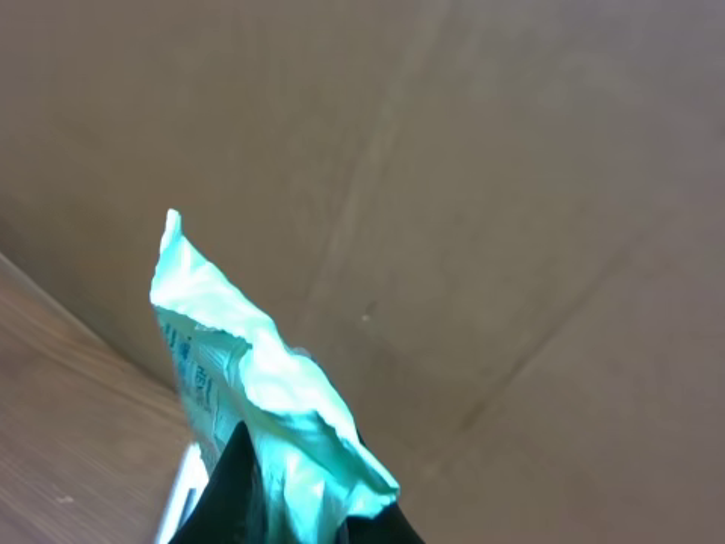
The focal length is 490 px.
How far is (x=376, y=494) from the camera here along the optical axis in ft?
0.22

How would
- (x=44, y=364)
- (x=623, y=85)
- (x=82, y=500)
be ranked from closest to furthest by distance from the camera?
(x=623, y=85)
(x=82, y=500)
(x=44, y=364)

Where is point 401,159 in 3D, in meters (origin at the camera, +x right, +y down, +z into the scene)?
(0.020, -0.062, 0.273)

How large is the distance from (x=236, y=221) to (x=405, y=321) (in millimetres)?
140

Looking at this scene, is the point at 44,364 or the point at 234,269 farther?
the point at 44,364

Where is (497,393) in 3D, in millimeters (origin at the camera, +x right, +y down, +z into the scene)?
(87, 79, 330)

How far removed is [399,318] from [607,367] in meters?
0.12

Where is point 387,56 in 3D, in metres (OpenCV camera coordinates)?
(0.012, -0.108, 0.247)

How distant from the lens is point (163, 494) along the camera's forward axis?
1.374 ft

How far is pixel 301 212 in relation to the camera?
0.32m

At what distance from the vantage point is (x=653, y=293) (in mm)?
256

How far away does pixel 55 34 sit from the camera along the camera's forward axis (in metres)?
0.33

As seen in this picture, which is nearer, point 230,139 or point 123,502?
point 230,139

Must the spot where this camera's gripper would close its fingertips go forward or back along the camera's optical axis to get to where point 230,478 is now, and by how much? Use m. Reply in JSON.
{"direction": "back", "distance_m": 0.025}

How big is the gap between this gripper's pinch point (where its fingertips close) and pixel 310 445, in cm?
1.8

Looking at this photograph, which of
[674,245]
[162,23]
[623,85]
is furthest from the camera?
[162,23]

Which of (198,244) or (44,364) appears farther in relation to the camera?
(44,364)

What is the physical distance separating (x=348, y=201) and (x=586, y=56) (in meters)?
0.14

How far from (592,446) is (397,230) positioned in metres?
0.18

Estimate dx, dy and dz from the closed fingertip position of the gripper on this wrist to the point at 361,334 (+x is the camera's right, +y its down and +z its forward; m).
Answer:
(0.009, 0.011, 0.260)

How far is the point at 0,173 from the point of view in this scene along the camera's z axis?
0.46 m

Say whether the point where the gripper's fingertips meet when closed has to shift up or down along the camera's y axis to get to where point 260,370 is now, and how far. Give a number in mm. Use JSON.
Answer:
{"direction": "up", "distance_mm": 17}

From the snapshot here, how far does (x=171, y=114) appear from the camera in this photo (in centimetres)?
32.4

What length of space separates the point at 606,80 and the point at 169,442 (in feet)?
1.46

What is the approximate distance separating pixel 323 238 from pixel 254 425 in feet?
0.81

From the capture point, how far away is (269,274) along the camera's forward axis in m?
0.36

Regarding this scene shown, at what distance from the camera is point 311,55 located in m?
0.26
